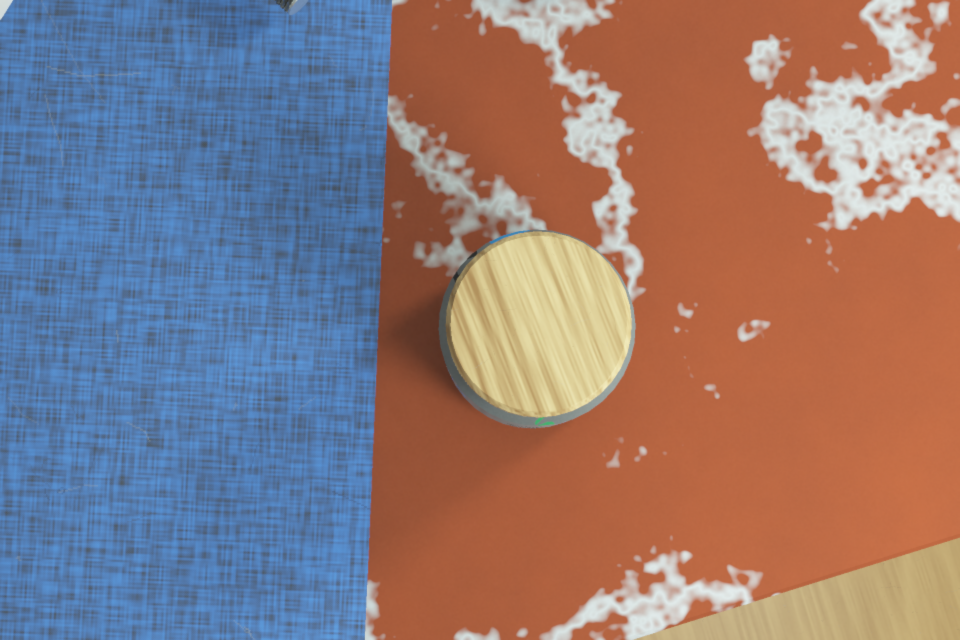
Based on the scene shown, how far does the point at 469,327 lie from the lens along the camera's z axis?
0.652 meters

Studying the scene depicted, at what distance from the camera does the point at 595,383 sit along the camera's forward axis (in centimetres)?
65.0

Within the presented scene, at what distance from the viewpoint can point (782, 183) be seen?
0.756 metres

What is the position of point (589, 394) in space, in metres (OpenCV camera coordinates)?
(0.043, 0.029, 0.650)

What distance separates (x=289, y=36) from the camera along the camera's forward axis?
2.494 feet

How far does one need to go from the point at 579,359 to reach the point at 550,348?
1.2cm

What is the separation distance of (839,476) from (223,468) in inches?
10.86

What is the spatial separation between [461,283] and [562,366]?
0.051 metres

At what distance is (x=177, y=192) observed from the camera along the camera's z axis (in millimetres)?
754

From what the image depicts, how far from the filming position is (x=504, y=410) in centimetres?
65.7

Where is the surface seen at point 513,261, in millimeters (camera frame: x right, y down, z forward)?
(13, -23, 654)

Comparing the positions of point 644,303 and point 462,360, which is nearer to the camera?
point 462,360

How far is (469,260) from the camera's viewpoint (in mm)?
673

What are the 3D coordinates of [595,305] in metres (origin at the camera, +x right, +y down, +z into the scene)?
(0.045, -0.006, 0.653)

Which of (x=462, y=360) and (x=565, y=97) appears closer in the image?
(x=462, y=360)

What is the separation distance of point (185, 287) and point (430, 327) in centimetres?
11.2

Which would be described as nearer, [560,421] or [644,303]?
[560,421]

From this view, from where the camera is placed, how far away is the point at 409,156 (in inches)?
29.78

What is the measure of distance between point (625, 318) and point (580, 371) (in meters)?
0.027

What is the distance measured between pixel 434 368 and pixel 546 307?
4.33 inches

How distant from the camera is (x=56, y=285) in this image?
0.751m
